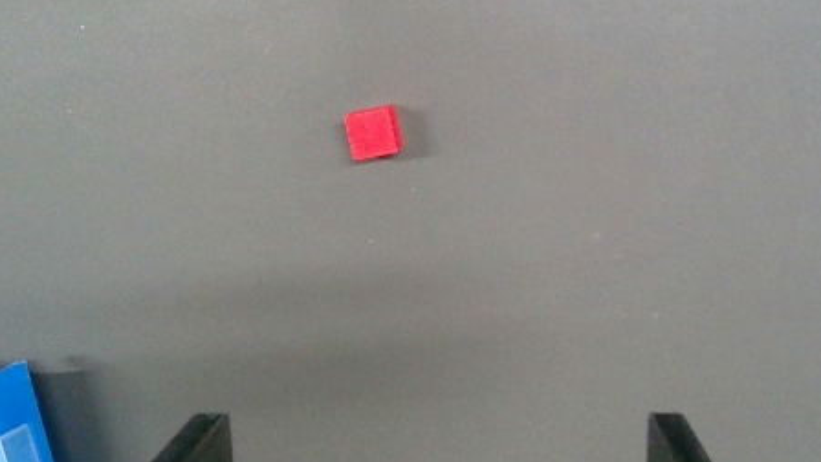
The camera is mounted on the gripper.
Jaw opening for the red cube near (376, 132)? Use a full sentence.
The red cube near (376, 132) is approximately 4.0 centimetres in width.
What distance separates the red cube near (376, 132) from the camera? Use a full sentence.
Looking through the camera, the red cube near (376, 132) is about 56.6 centimetres away.
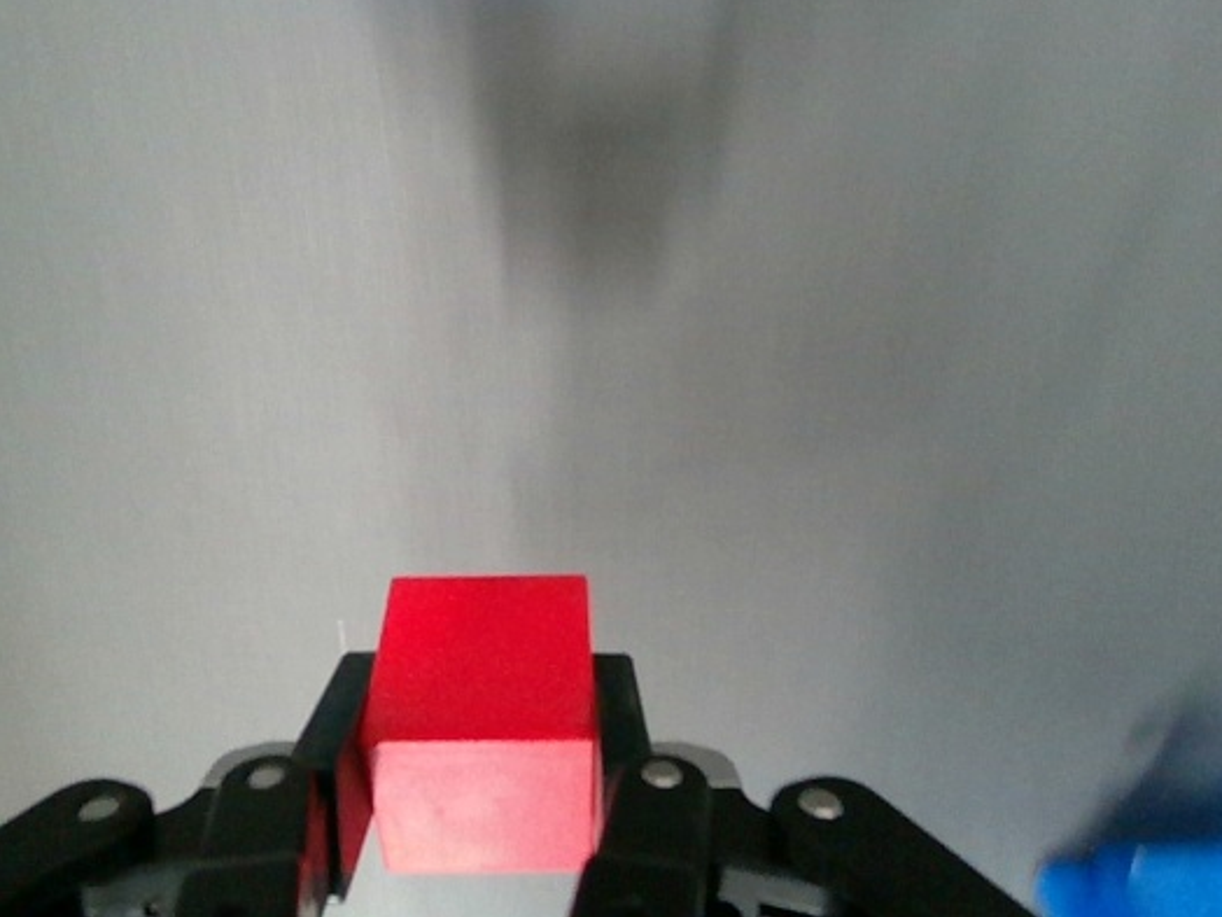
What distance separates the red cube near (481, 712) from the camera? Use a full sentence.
Looking through the camera, the red cube near (481, 712) is about 13.1 centimetres away.
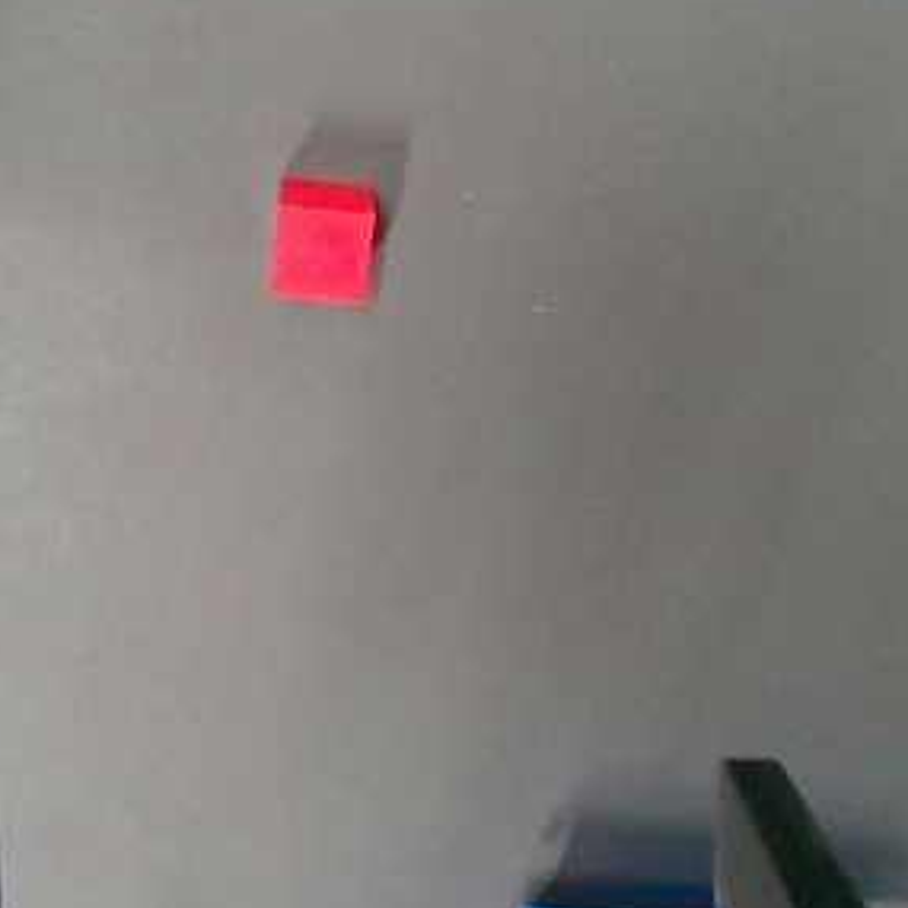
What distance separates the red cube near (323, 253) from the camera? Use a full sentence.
Looking through the camera, the red cube near (323, 253) is about 45.9 centimetres away.
